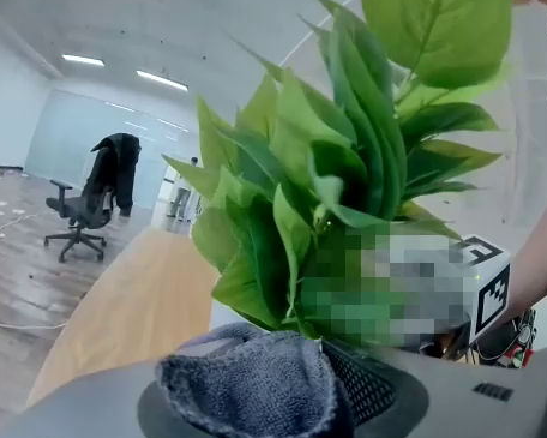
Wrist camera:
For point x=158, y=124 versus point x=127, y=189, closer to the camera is point x=127, y=189.
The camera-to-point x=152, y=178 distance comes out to 4.20 metres.
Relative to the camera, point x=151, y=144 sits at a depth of 4.12 metres.
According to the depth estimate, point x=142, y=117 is 3.88 metres from the camera.
